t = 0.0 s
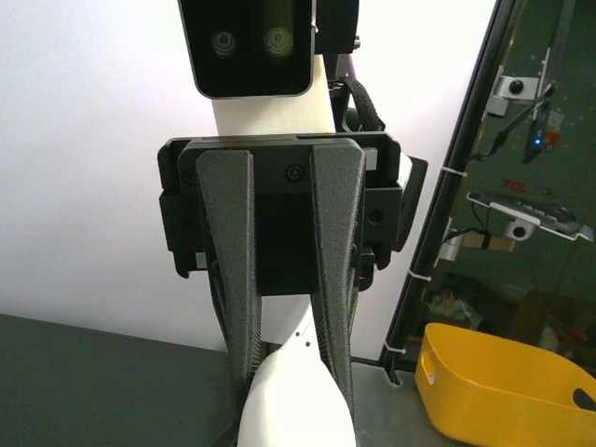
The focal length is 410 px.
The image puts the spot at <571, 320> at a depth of 305.1 centimeters.
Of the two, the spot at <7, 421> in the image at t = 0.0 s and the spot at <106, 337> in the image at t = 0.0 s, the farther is the spot at <106, 337> in the image at t = 0.0 s.
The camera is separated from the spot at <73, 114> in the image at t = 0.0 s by 65.6 centimeters.
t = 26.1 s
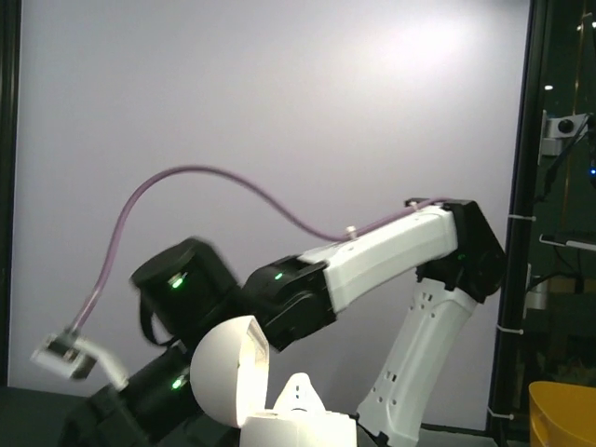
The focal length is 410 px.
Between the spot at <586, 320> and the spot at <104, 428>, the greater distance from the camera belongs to the spot at <586, 320>.
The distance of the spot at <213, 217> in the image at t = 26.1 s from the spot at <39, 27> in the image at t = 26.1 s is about 52.5 centimeters.
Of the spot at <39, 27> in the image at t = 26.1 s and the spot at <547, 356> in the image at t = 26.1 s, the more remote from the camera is the spot at <547, 356> in the image at t = 26.1 s.
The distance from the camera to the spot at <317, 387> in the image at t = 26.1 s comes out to 79.3 centimeters.
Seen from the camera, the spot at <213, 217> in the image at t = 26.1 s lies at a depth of 79.4 centimeters.
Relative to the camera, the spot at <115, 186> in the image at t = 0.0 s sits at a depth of 68.9 centimeters.
